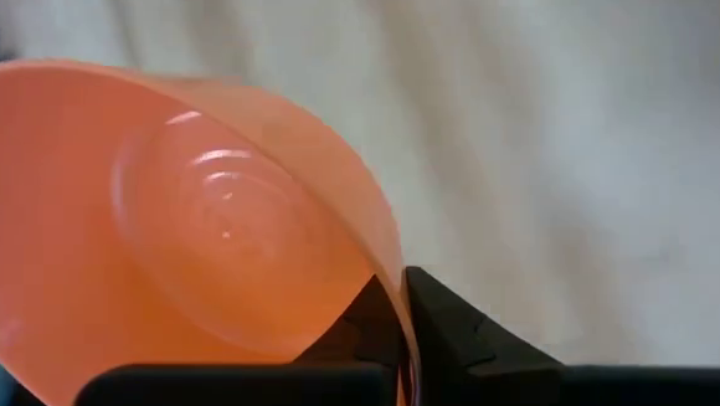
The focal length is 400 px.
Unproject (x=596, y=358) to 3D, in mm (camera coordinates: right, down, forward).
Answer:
(129, 84, 213)

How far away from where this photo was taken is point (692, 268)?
202mm

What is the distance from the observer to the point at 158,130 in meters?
0.125

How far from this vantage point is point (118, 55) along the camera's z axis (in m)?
0.330

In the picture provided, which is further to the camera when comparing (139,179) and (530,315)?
(530,315)

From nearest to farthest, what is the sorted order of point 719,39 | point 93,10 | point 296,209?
1. point 296,209
2. point 719,39
3. point 93,10

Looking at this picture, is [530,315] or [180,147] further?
[530,315]

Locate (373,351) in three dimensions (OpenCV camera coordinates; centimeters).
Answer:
(0.2, 2.3, 6.1)

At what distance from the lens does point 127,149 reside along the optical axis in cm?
12.7

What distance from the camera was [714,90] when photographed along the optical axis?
0.669 ft

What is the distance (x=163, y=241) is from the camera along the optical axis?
5.43 inches

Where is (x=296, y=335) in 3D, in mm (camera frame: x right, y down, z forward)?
(-22, 46, 138)

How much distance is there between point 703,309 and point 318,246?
0.676 ft

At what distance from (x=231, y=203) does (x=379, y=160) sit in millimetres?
142

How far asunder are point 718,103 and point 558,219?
0.097 metres

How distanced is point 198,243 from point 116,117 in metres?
0.046

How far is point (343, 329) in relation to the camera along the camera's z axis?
69mm

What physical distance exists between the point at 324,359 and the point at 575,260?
203mm

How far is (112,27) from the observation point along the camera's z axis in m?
0.334

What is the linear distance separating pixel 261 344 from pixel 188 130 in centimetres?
7.6

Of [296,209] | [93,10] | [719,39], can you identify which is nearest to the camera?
[296,209]

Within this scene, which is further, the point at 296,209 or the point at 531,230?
the point at 531,230

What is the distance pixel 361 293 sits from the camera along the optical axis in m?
0.085
